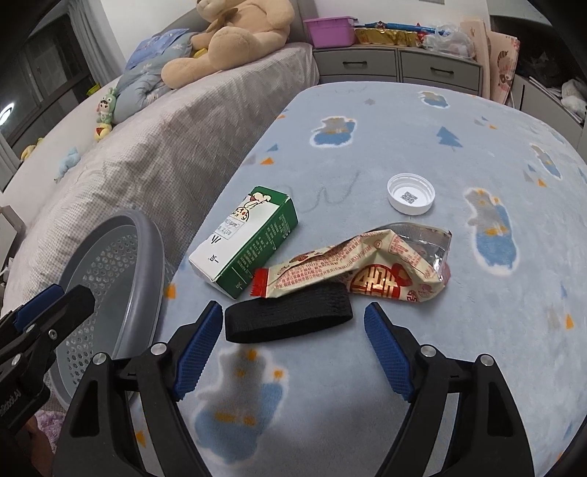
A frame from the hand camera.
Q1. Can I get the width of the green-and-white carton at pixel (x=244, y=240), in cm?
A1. 4.3cm

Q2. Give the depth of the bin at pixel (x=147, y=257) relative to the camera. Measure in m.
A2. 0.161m

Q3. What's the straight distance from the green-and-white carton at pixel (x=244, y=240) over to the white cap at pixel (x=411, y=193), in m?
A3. 0.138m

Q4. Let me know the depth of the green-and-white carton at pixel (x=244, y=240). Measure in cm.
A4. 14.2cm

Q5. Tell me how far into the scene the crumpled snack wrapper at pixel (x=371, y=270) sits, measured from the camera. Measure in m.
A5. 0.127m

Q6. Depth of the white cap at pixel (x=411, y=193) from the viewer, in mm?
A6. 167mm

